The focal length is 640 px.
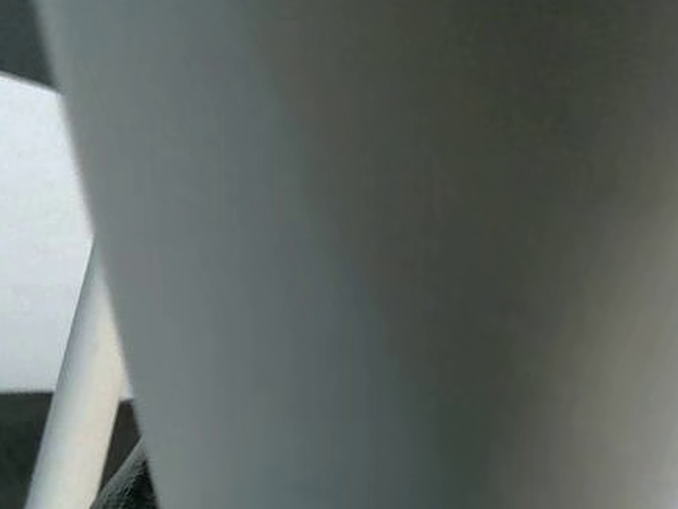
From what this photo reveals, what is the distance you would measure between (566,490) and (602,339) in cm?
1.3

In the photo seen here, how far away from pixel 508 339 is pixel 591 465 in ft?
0.048

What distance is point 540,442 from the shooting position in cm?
5.0

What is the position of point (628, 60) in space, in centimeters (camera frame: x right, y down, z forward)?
(1.9, -1.3, 4.5)

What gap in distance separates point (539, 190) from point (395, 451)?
2.2 centimetres

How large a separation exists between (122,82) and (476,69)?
0.97 inches

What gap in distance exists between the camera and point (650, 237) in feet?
0.160

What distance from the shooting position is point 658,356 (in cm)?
5.2

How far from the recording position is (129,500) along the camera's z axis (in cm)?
6.6

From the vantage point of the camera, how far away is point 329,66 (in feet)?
0.140

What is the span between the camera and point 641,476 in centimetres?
5.6

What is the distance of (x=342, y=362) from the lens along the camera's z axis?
0.047m

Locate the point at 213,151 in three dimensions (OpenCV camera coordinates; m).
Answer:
(-0.009, -0.007, 0.046)

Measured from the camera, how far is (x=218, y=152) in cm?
4.6

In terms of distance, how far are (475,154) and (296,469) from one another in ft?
0.093

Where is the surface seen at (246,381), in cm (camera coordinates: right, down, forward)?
(-0.7, 1.0, 5.1)

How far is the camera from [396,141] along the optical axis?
0.043 m
